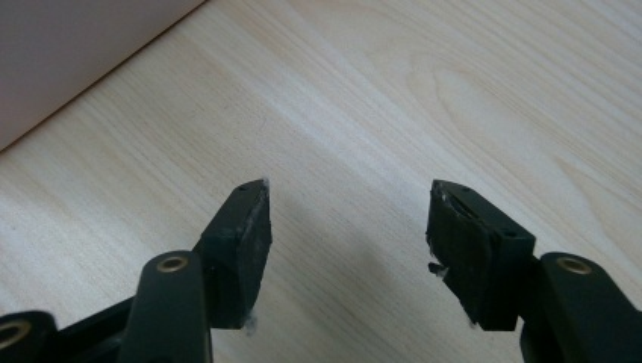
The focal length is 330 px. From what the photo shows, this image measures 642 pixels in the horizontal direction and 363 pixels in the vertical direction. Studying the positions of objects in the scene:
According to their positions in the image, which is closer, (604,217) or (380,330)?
(380,330)

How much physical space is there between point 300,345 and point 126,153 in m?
0.096

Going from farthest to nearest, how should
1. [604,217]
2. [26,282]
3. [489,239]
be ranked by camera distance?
1. [604,217]
2. [26,282]
3. [489,239]

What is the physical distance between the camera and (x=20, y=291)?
10.7cm

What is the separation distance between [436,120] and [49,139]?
6.19 inches

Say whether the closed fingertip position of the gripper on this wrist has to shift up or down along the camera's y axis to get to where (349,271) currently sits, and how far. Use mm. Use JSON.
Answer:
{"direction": "down", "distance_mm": 27}

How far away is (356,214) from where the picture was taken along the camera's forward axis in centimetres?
13.0

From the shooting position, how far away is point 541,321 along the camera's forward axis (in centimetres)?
6.2

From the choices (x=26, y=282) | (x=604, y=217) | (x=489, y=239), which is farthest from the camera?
(x=604, y=217)

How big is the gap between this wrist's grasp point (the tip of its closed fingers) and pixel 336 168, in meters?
0.025

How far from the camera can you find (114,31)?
120 millimetres

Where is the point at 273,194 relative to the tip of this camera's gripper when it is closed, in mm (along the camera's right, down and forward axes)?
(-27, -1, 16)

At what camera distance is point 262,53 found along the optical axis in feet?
0.482

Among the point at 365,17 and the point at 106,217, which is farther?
the point at 365,17

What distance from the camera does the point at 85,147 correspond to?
0.124 meters

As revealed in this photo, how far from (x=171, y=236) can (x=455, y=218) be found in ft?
0.311

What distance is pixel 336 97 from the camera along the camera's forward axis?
14.5cm

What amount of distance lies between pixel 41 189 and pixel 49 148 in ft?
0.052

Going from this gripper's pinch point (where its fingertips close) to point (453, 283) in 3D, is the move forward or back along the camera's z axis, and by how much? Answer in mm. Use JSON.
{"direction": "back", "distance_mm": 29}

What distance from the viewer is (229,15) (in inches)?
5.94

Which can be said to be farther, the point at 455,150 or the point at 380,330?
the point at 455,150

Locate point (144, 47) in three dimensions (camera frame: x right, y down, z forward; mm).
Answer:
(-75, -57, 140)

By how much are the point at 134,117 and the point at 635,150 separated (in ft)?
0.748

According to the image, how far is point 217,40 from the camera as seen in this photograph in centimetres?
14.6

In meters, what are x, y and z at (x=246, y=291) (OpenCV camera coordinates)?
(-0.016, 0.024, 0.072)

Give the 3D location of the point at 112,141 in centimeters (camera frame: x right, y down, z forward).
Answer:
(-8.0, -1.5, 12.6)

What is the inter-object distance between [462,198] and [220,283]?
0.061m
